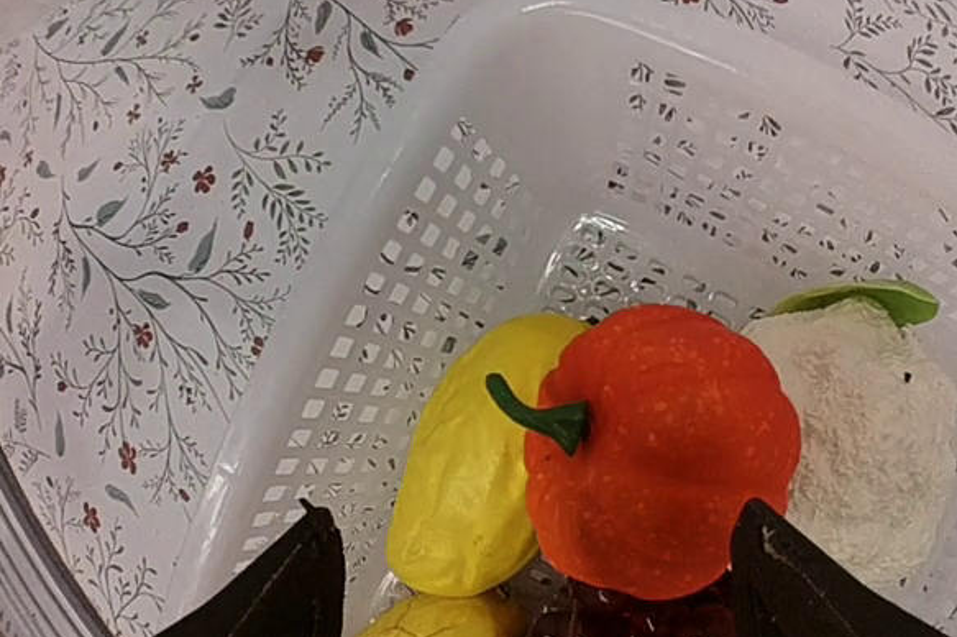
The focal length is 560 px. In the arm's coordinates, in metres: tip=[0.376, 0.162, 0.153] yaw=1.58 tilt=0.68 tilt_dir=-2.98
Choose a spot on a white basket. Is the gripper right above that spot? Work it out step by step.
White basket: pixel (588, 161)
Spot straight below the gripper: (552, 494)
Error right in the image ≈ 0.012 m
Error up in the image ≈ 0.110 m
Image right, in the arm's axes = (cos(yaw), sin(yaw)) = (cos(1.58), sin(1.58)) = (-0.009, 1.000)
Image up, in the arm's axes = (-sin(yaw), cos(yaw)) = (-1.000, -0.009)
Move = error right × image right + error up × image up = 0.012 × (-0.009, 1.000) + 0.110 × (-1.000, -0.009) = (-0.110, 0.011) m
Goal = tip + move = (0.376, 0.162) + (-0.110, 0.011) = (0.266, 0.173) m
Length of the move = √((-0.110)² + 0.011²) = 0.111 m
Lined up (within 0.02 m)? 0.111 ≥ 0.02, so no
